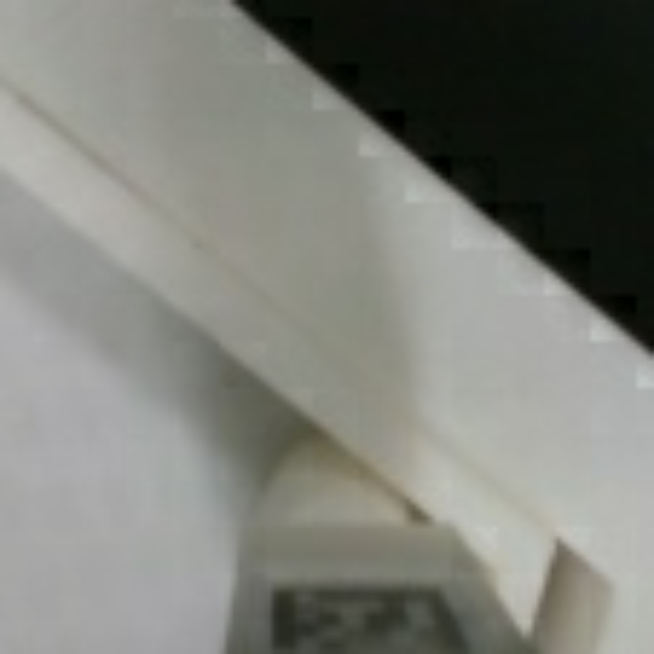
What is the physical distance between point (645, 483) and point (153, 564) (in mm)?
87

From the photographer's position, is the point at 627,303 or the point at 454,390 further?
the point at 627,303

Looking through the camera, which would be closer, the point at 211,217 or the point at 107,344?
the point at 211,217

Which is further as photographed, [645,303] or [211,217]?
[645,303]

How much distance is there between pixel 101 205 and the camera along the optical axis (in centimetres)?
13.8

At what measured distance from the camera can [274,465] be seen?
0.168 meters

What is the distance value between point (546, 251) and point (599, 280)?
0.010m

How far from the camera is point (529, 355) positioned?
142 mm

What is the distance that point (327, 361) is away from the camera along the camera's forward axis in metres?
0.141

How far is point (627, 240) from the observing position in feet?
0.551

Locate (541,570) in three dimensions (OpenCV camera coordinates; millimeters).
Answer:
(34, 22, 145)

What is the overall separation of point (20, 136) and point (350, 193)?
0.050 metres

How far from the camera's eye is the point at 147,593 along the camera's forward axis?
170 mm

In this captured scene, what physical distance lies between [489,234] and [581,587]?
1.41 inches

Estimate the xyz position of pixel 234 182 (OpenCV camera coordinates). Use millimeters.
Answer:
(-14, -12, 138)

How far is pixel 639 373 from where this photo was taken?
143mm

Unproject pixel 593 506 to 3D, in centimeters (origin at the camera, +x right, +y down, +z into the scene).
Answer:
(4.2, 1.6, 14.5)

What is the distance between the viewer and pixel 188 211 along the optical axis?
0.139 meters

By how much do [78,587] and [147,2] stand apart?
67 millimetres

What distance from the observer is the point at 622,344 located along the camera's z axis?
0.468ft

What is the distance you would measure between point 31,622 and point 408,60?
0.091m
